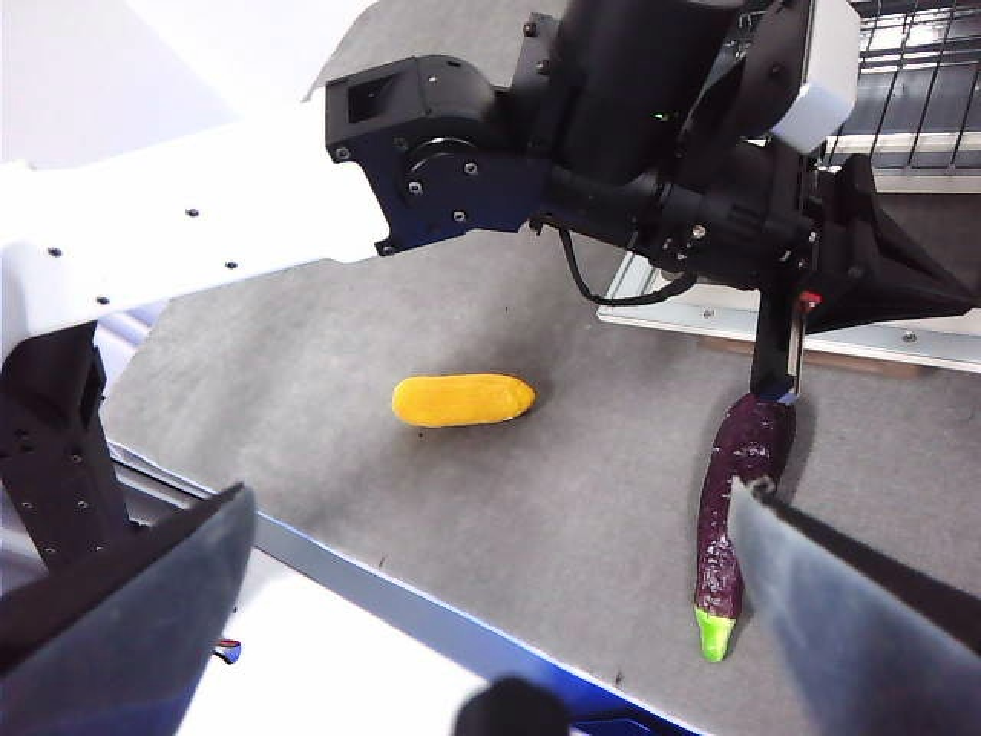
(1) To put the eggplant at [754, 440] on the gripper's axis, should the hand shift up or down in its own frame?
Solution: down
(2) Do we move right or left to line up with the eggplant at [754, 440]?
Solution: right
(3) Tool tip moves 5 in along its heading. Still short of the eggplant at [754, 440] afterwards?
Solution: yes
